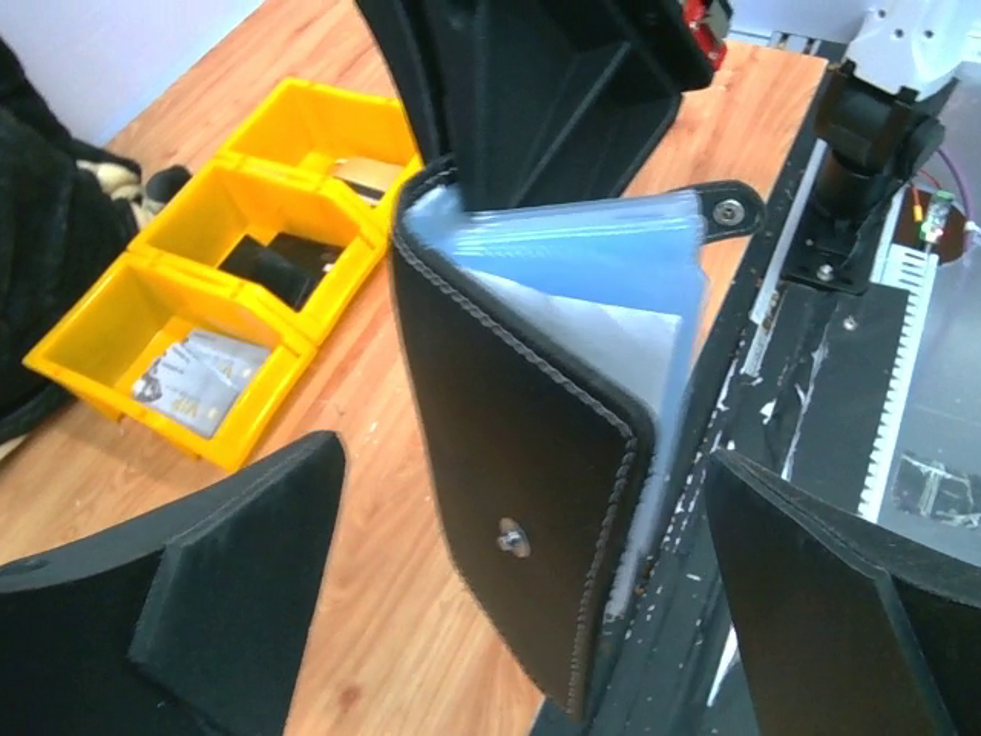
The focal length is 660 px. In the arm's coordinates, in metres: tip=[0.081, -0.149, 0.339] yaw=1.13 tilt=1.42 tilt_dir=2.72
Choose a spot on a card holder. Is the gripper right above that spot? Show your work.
Card holder: pixel (549, 295)
Spot straight below the gripper: (516, 457)
Offset right in the image ≈ 0.010 m
Offset up in the image ≈ 0.025 m
Image right, in the arm's axes = (cos(yaw), sin(yaw)) = (cos(1.13), sin(1.13)) = (0.427, 0.904)
Image up, in the arm's axes = (-sin(yaw), cos(yaw)) = (-0.904, 0.427)
Move = offset right × image right + offset up × image up = 0.010 × (0.427, 0.904) + 0.025 × (-0.904, 0.427) = (-0.018, 0.020) m
Goal = tip + move = (0.081, -0.149) + (-0.018, 0.020) = (0.063, -0.129) m
Distance to move = √((-0.018)² + 0.020²) = 0.027 m
Lined up (within 0.02 m)? 0.027 ≥ 0.02, so no
